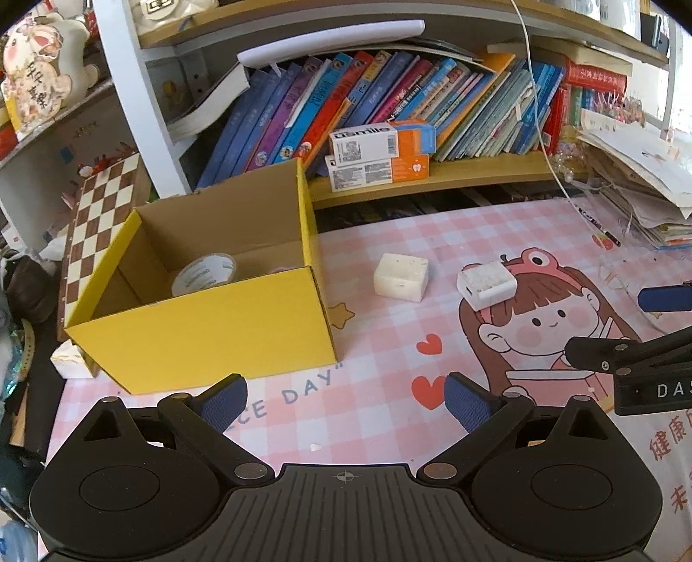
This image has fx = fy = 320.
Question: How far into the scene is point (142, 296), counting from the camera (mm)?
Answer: Estimated at 348 mm.

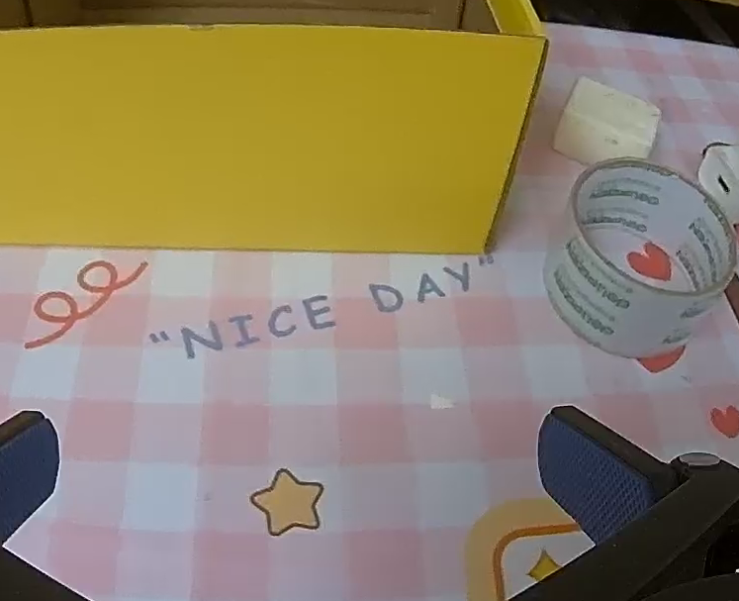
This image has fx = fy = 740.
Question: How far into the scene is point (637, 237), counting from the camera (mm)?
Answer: Estimated at 358 mm.

